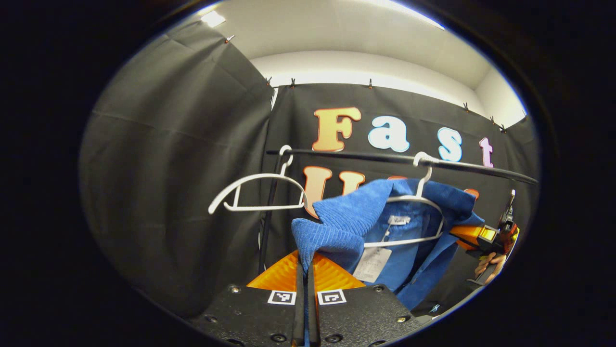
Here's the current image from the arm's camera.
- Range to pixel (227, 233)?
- The camera is 0.67 m from pixel (227, 233).
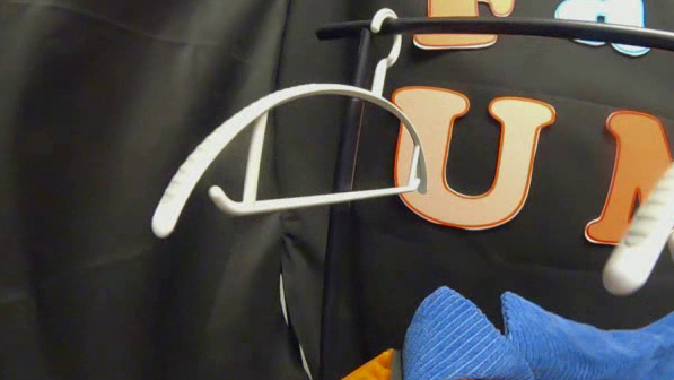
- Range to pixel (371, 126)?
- The camera is 0.78 m from pixel (371, 126).
